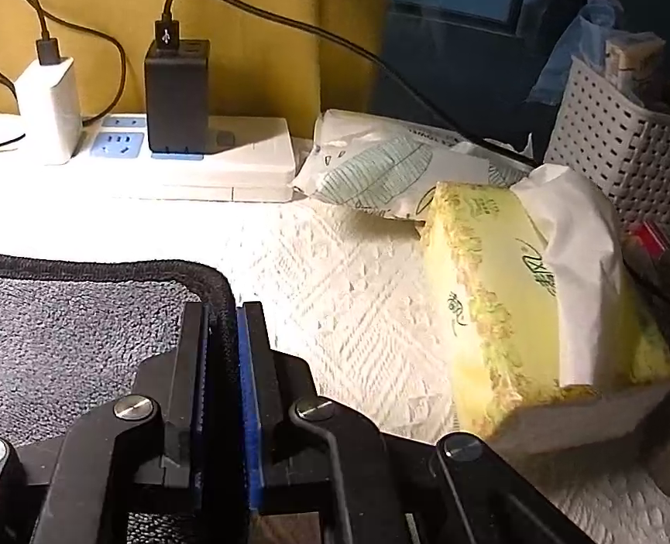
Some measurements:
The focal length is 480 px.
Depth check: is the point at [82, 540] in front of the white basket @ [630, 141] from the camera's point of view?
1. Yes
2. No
1

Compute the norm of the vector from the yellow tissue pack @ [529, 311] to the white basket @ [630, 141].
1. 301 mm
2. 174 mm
2

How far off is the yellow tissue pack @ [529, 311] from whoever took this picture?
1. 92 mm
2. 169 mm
2

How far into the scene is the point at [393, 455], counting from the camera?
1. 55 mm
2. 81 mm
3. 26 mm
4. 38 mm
2

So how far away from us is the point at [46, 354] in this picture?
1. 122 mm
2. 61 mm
1

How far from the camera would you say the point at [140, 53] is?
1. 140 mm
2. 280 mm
2

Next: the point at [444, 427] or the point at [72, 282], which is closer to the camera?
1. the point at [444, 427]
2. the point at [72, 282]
2

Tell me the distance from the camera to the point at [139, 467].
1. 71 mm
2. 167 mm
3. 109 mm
1

